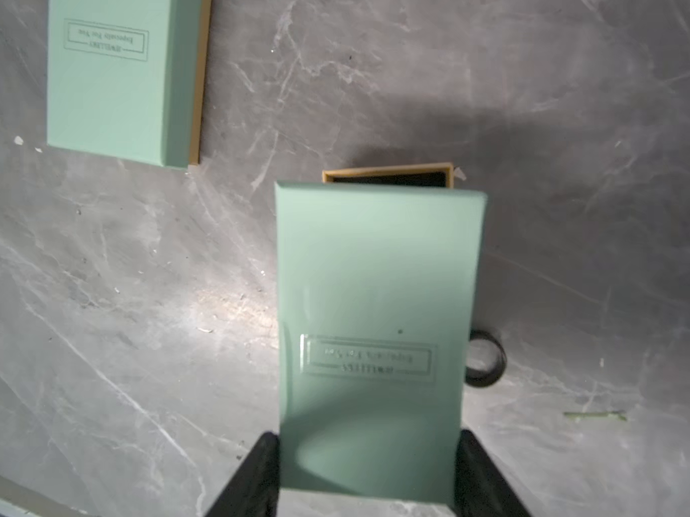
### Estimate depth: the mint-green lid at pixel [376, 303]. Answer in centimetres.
Somewhere near 8.1 centimetres.

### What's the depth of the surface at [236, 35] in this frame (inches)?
Looks like 5.9 inches.

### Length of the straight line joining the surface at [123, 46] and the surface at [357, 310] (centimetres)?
12.9 centimetres

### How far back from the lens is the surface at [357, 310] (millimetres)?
It's 82 millimetres away.

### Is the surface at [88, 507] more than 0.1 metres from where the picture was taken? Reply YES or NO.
YES

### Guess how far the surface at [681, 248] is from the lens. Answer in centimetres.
13.3 centimetres.

